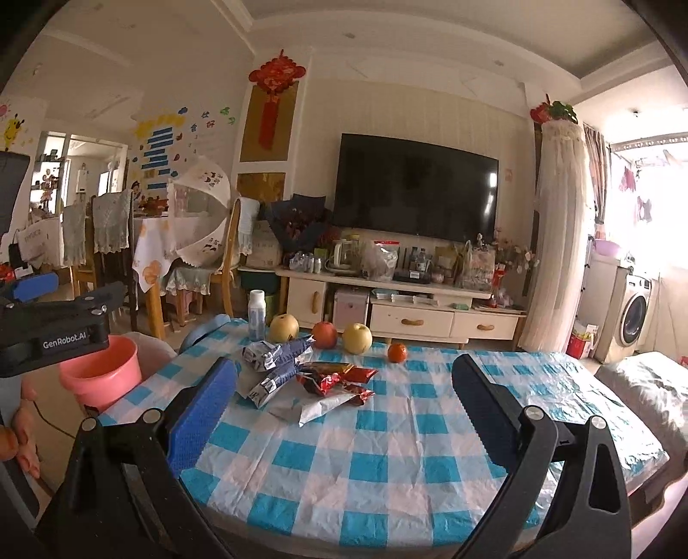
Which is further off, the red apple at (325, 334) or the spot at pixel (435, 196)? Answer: spot at pixel (435, 196)
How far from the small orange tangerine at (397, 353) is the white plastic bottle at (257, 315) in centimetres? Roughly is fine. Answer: 38
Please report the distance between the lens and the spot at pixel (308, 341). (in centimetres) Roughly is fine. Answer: 52
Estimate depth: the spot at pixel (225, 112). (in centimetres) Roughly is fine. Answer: 178
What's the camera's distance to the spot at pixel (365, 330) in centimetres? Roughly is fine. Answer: 68
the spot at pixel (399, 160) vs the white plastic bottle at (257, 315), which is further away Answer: spot at pixel (399, 160)
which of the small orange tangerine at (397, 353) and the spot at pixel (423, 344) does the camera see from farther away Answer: spot at pixel (423, 344)
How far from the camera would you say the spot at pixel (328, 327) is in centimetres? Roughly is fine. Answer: 70
